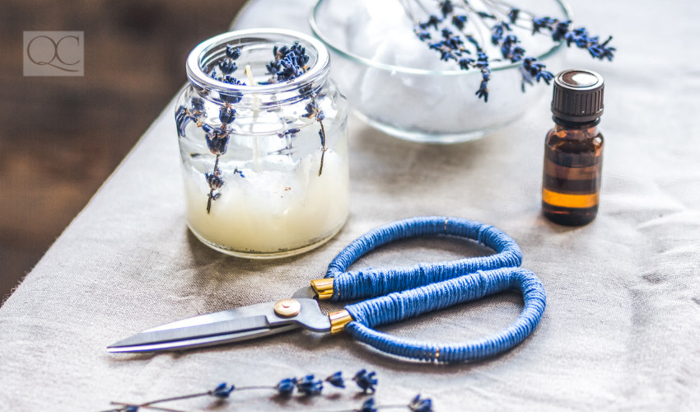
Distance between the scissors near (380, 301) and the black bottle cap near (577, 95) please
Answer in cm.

11.3 cm

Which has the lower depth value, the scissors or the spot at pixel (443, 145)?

The scissors

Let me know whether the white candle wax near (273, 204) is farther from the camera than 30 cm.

Yep

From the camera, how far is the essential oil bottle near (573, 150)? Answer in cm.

46.1 cm

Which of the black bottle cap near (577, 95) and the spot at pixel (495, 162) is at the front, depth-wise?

The black bottle cap near (577, 95)

